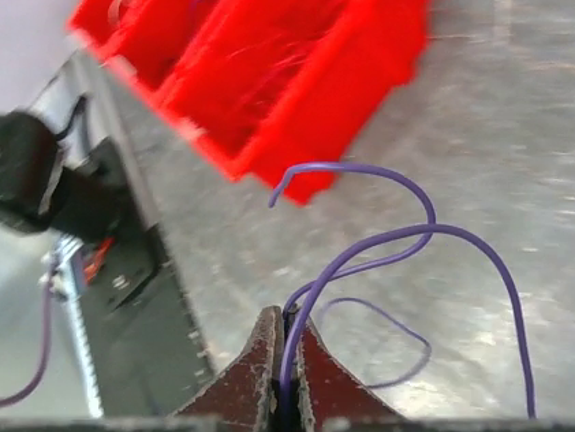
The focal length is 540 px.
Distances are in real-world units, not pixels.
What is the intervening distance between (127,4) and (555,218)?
0.471 meters

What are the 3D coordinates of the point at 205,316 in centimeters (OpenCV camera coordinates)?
(-6.3, 7.7, 40.7)

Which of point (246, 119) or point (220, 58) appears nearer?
point (220, 58)

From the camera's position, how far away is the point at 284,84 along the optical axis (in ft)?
1.414

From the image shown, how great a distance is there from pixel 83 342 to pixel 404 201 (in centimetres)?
32.2

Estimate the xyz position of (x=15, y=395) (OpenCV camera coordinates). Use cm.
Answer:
(-27.0, 17.8, 51.7)

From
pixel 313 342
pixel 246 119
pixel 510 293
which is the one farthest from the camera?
pixel 246 119

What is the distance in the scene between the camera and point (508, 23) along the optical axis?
13.51 inches

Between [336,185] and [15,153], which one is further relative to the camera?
[15,153]

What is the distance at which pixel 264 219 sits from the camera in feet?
1.336

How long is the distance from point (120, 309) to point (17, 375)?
0.540ft

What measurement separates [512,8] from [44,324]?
0.494 metres

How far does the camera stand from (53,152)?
432 millimetres

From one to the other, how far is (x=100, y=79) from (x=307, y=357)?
0.617 meters

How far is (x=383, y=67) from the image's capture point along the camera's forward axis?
35.6 centimetres

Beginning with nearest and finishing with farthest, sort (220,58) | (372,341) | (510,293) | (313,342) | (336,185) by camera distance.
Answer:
(313,342) < (510,293) < (372,341) < (336,185) < (220,58)

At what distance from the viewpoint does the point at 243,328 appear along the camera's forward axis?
38.0cm

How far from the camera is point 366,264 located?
337 millimetres

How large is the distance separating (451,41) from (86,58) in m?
0.496

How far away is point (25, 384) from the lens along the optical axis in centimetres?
51.4

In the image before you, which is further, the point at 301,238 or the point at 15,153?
the point at 15,153

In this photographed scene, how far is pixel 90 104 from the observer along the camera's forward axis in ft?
2.095

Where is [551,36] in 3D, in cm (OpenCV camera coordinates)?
(15.7, -10.7, 32.3)
